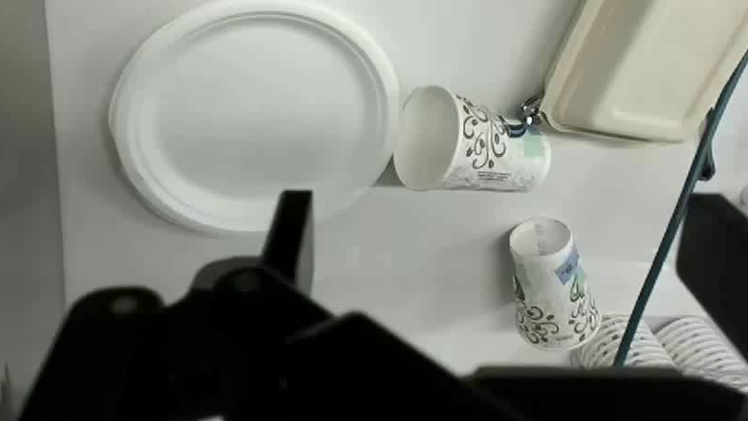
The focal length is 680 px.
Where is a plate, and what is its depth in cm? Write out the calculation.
Pixel: (255, 103)
Endpoints: (115, 145), (395, 79)
Size in pixels = √((395 - 115)² + (145 - 79)²) = 288 px
Real size ≈ 22.2 cm
Depth = focal length × real size / size in pixels = 680 × 22.2 / 288 = 52.4 cm
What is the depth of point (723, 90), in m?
0.57
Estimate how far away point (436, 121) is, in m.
0.55
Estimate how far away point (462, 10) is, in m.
0.54
